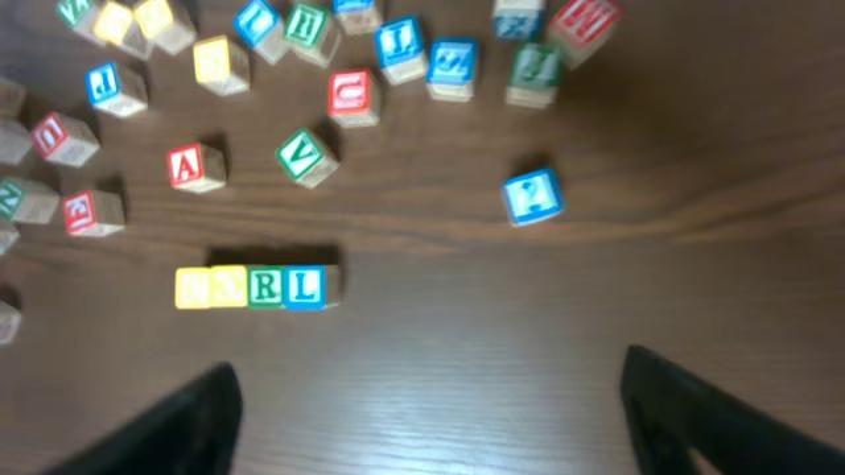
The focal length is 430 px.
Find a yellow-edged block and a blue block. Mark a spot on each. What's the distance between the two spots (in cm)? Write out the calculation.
Yellow-edged block: at (227, 275), depth: about 31.6 cm
Blue block: at (535, 203), depth: about 27.7 cm
Difference across the image: about 22.2 cm
Depth difference = 31.6 - 27.7 = 3.9 cm
Total distance = sqrt(difference across the image^2 + depth difference^2) = sqrt(22.2^2 + 3.9^2) = 22.5 cm
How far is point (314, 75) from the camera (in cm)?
34.7
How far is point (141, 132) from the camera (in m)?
0.38
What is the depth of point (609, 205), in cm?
29.8
